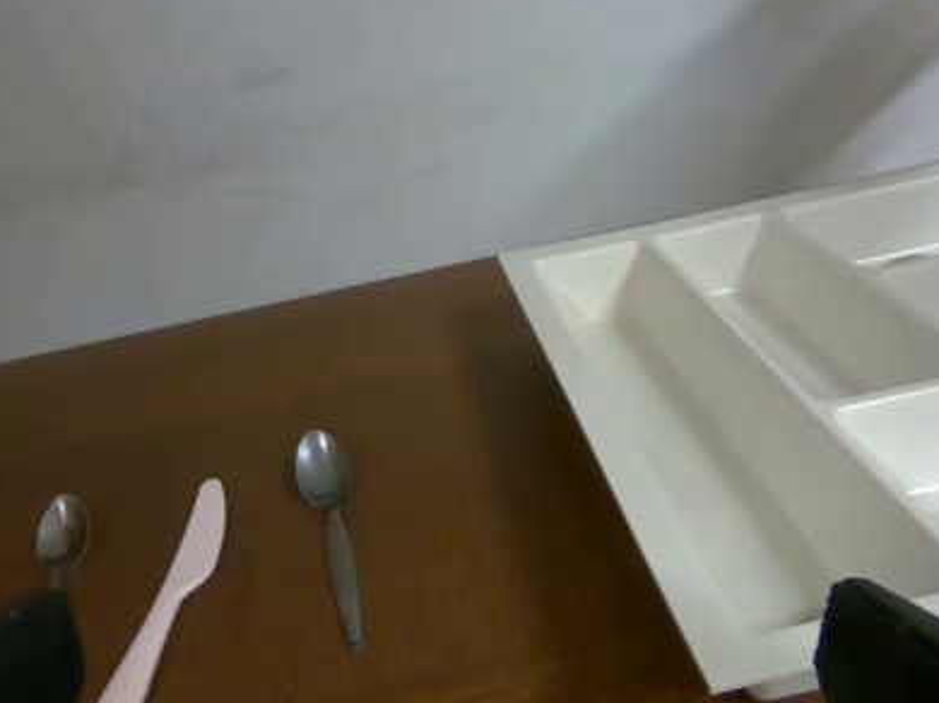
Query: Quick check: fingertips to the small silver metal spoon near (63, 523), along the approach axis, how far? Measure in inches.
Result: 9.7
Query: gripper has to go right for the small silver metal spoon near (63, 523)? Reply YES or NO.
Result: NO.
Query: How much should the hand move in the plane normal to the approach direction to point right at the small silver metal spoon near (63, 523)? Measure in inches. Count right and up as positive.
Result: [-7.9, -7.2]
